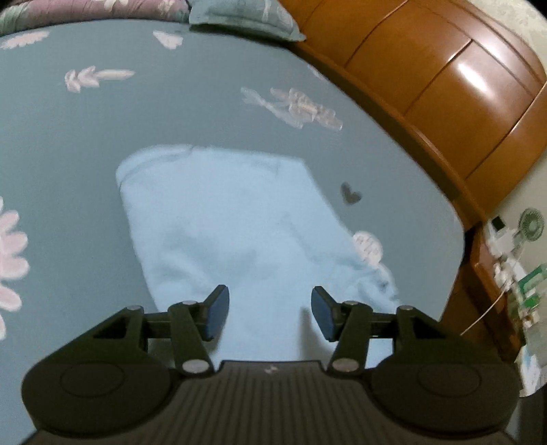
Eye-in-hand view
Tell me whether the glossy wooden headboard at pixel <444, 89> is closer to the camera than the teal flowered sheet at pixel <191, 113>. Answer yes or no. No
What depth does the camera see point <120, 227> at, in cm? 17 cm
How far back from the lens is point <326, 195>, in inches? 12 in
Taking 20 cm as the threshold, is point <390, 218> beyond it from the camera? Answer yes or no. Yes
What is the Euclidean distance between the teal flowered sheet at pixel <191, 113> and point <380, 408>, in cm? 34 cm
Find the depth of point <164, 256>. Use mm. 167 mm
